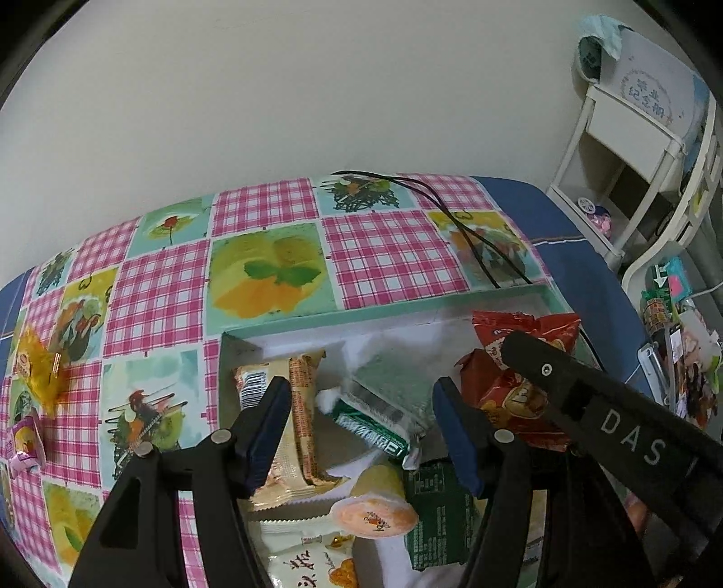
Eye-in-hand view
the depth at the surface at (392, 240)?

About 0.280 m

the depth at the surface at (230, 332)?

About 0.183 m

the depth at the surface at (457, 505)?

About 0.129 m

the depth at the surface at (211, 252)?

About 0.256 m

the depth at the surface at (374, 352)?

About 0.210 m

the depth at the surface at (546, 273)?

About 0.287 m

